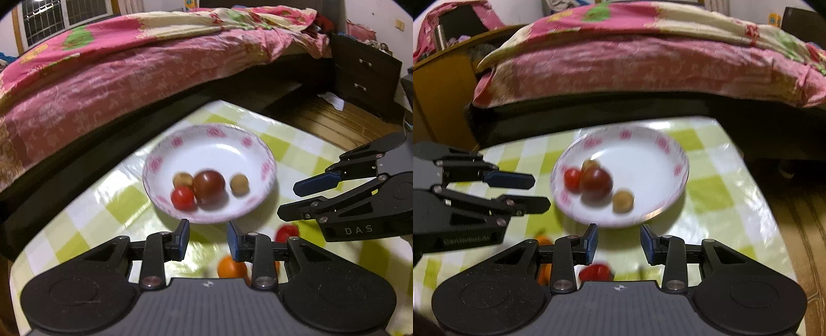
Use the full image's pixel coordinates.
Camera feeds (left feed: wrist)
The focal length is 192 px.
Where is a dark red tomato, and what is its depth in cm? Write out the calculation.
Position in the image: (208, 183)
Edges: (194, 191), (225, 183)
Span in pixels = sqrt((225 - 194)**2 + (191 - 183)**2) = 32 px
Actual span ~ 3.9 cm
Distance = focal length * actual span / span in pixels = 192 * 3.9 / 32 = 23.4 cm
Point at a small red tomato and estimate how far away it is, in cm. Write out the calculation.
Position in the image: (183, 197)
Edges: (171, 201), (194, 197)
Span in pixels = sqrt((194 - 171)**2 + (201 - 197)**2) = 23 px
Actual span ~ 2.8 cm
Distance = focal length * actual span / span in pixels = 192 * 2.8 / 23 = 23.4 cm
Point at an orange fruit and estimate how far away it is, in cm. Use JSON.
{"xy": [231, 267], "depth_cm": 17.3}
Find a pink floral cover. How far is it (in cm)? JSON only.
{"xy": [129, 64], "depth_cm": 26.9}
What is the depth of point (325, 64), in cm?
94.9
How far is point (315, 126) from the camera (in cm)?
83.4
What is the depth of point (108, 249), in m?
0.080
